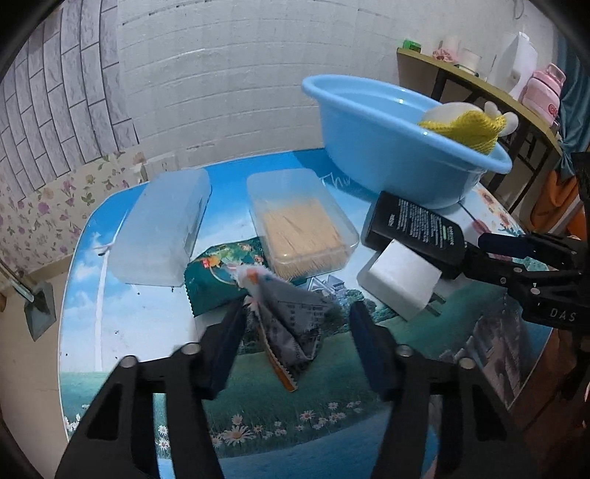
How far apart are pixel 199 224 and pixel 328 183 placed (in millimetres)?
135

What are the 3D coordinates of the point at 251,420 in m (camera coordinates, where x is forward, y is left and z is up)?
(0.096, 0.025, -0.096)

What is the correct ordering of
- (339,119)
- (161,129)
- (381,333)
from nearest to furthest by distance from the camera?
(381,333) → (339,119) → (161,129)

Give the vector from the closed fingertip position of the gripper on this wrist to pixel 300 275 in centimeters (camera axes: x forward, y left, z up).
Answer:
(2.1, -0.3, 1.5)

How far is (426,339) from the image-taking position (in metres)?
0.129

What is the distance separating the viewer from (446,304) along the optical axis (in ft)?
0.479

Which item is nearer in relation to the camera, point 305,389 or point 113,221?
point 305,389

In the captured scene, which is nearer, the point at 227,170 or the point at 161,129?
the point at 227,170

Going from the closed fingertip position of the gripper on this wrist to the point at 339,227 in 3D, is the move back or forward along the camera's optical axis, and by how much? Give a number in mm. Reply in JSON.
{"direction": "forward", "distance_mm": 29}

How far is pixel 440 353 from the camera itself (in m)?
0.121

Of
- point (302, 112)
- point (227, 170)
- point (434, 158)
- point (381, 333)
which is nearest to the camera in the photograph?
point (381, 333)

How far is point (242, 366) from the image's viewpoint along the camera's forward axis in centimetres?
11.7

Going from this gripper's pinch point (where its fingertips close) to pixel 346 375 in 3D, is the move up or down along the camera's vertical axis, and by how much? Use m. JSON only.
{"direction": "down", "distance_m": 0.041}

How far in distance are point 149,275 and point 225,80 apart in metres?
0.609

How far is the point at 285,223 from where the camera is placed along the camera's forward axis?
0.167 meters

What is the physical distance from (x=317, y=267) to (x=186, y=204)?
0.110 m

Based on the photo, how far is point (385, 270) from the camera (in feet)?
0.442

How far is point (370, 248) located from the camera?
0.177 m

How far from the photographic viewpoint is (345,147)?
19.2 centimetres

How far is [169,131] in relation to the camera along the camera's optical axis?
0.535 metres

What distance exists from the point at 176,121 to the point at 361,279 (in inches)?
26.30

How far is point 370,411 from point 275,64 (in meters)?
0.744

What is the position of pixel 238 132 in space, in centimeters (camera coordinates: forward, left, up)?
(63.6, 18.5, 36.3)

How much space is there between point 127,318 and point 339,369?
0.151 m

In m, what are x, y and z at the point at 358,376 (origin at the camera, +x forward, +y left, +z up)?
(0.115, -0.037, -0.077)

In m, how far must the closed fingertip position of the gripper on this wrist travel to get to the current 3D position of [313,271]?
0.031

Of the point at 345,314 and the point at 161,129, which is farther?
the point at 161,129
